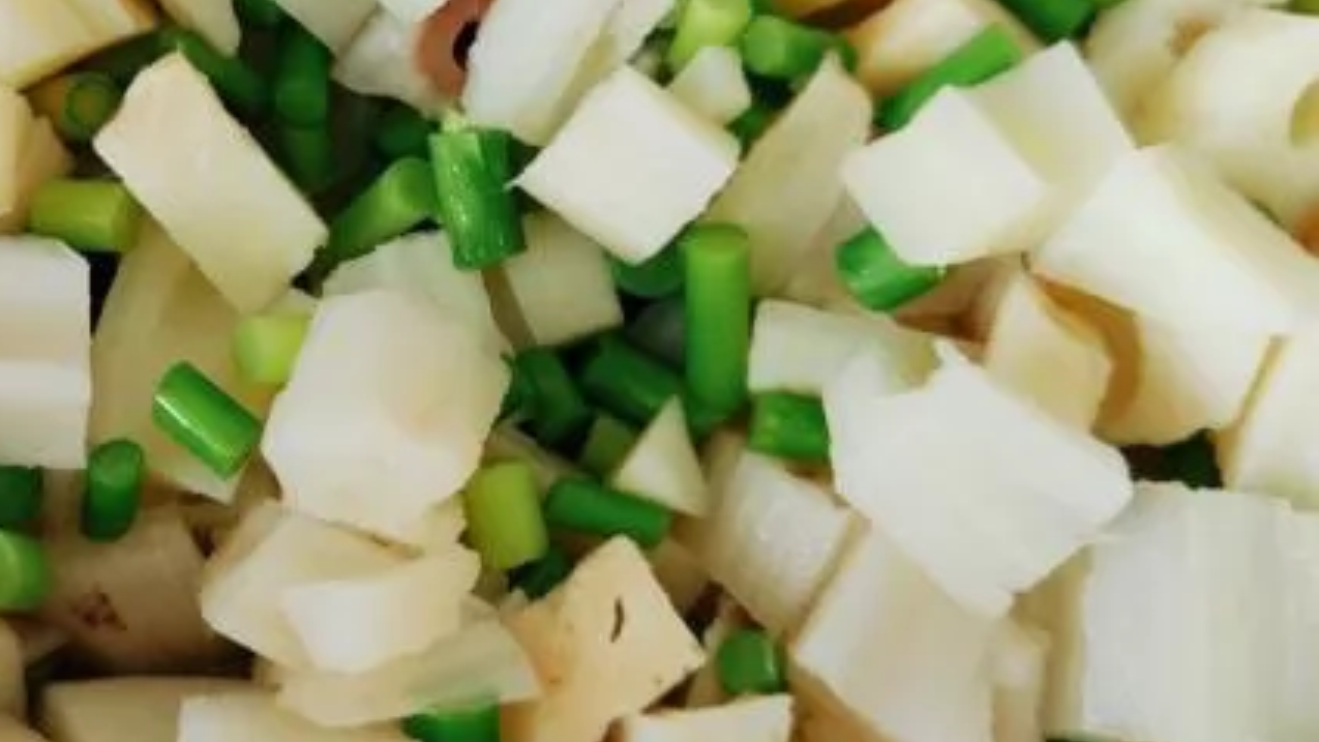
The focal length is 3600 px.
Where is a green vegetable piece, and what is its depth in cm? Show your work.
Location: (718, 318)
Edge pixels: (715, 221), (718, 423)
Apparent size = √((718 - 715)² + (423 - 221)²) = 202 px
Real size ≈ 1.4 cm
Distance from the camera = focal length · real size / apparent size = 3600 · 1.4 / 202 = 25.0 cm
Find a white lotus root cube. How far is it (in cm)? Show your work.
Location: (972, 479)
Edge pixels: (830, 417), (1097, 535)
Apparent size = √((1097 - 830)² + (535 - 417)²) = 292 px
Real size ≈ 2.0 cm
Distance from the camera = focal length · real size / apparent size = 3600 · 2.0 / 292 = 24.7 cm
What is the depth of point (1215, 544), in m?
0.24
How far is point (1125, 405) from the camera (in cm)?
25.6
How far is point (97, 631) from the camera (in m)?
0.26
